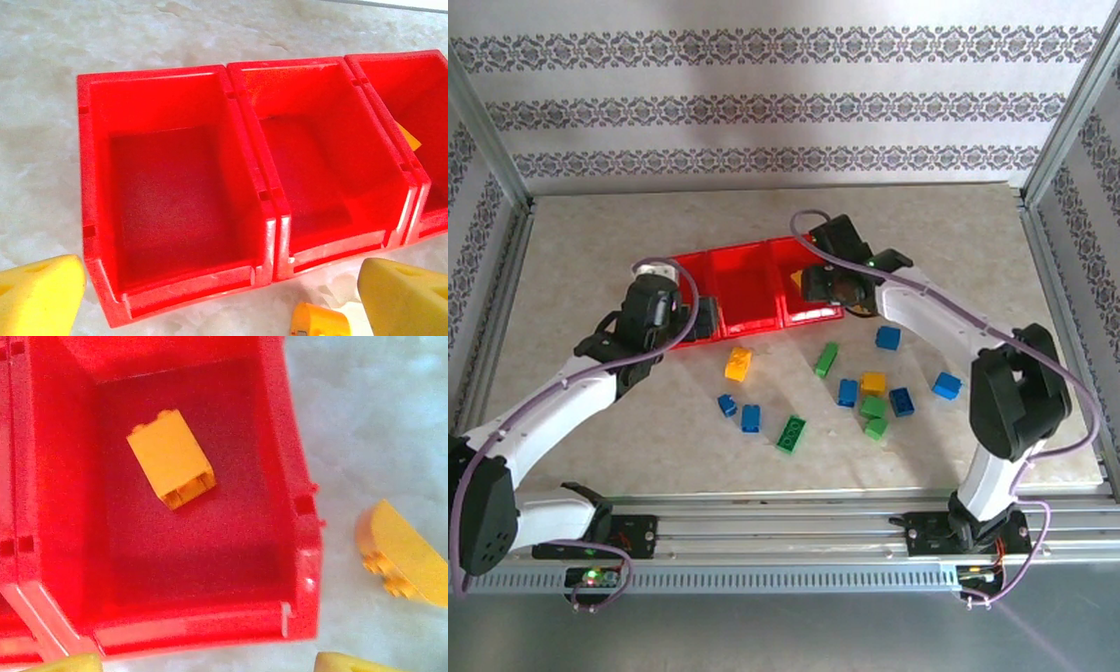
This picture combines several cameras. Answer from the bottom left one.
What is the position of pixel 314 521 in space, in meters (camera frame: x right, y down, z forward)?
(0.034, 0.007, 0.146)

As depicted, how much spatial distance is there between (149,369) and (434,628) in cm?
22.3

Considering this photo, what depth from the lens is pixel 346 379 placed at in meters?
0.240

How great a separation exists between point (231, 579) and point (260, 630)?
0.043 metres

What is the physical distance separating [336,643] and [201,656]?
0.076 metres

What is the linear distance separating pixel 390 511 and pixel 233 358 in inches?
5.18

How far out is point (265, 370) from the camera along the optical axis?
0.528 ft

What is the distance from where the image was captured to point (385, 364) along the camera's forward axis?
24.0 cm

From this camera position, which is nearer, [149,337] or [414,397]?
[149,337]

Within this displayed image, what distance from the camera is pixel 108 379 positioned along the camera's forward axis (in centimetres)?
24.5

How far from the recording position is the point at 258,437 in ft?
0.752

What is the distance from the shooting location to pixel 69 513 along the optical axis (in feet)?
0.598

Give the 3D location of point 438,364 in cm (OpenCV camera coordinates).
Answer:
(12.7, -8.2, 23.7)

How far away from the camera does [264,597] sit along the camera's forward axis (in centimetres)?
18.9

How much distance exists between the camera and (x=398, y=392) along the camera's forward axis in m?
0.236

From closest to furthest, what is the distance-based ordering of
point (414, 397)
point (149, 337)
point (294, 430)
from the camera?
point (294, 430), point (149, 337), point (414, 397)

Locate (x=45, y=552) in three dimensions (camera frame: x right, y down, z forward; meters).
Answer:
(-0.074, 0.020, 0.155)

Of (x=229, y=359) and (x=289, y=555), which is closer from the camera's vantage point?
(x=289, y=555)

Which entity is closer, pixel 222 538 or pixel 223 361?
pixel 222 538

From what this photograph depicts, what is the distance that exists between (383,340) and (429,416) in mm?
55

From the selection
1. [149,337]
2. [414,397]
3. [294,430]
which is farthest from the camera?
[414,397]

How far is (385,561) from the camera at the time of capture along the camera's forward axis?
19.0 centimetres

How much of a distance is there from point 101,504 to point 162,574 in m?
0.054
